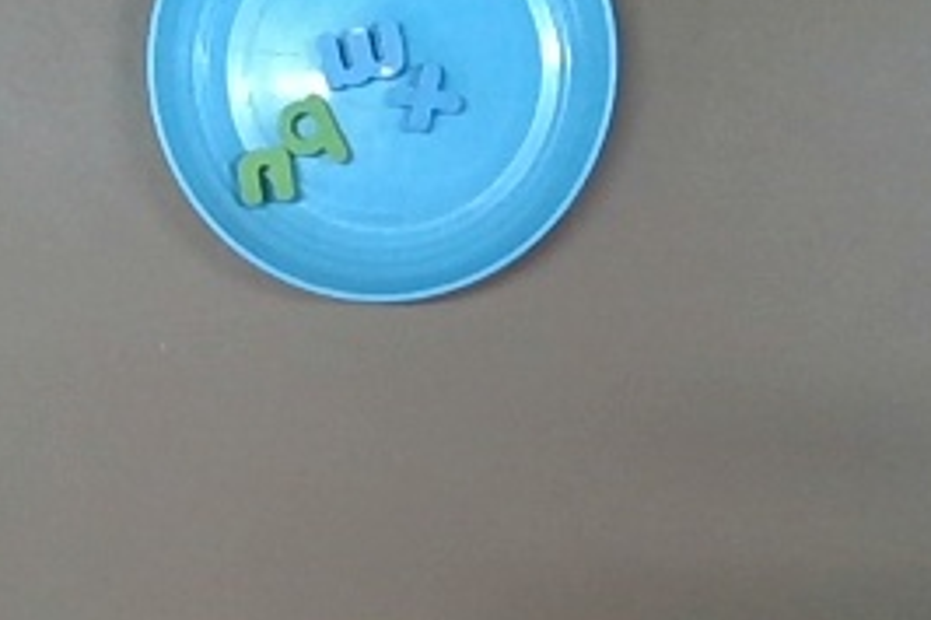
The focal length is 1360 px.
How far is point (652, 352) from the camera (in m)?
0.610
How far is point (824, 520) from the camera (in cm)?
61.8
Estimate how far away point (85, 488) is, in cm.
63.1
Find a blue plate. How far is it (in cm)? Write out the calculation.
Location: (379, 22)
Edges: (148, 61), (614, 61)
Span in pixels = 614 - 148 = 466 px
True span ≈ 19.9 cm
Distance = focal length · true span / span in pixels = 1360 · 19.9 / 466 = 58.1 cm
